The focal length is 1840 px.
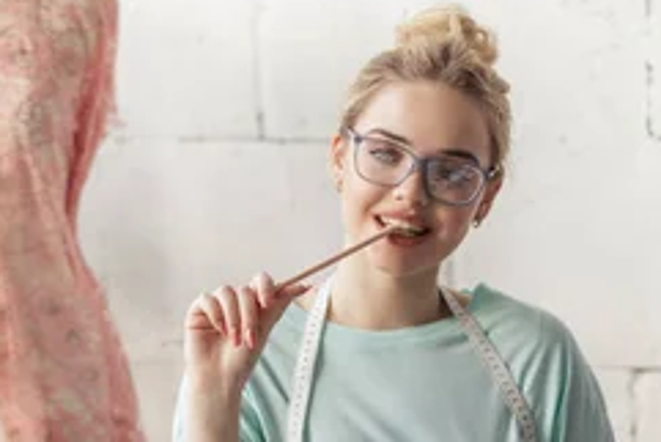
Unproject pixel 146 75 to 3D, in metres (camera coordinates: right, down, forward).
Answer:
(-0.30, -0.24, 3.01)

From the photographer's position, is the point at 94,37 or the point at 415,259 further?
the point at 94,37

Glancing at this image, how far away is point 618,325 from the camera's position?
274 centimetres

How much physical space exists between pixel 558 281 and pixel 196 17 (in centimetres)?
72

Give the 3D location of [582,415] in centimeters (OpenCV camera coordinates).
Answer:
(28, 22, 208)

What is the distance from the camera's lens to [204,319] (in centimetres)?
187

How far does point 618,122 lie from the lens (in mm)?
2711

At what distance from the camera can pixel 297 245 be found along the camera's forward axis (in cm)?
293

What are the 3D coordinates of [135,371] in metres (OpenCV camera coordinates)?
(-0.33, 0.25, 3.07)

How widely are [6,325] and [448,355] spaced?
0.71m

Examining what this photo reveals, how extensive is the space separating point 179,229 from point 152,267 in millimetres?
82

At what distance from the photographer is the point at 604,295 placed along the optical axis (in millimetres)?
2746

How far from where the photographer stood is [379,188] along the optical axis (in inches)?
79.2

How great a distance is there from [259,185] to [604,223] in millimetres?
559

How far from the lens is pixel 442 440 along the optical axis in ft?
6.67

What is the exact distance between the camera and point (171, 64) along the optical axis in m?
2.99

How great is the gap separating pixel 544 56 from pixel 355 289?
2.56 feet

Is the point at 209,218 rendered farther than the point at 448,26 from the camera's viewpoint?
Yes

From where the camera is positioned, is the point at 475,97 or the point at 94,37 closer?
the point at 475,97

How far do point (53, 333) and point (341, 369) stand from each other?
1.99ft

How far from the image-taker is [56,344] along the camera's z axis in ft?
8.29
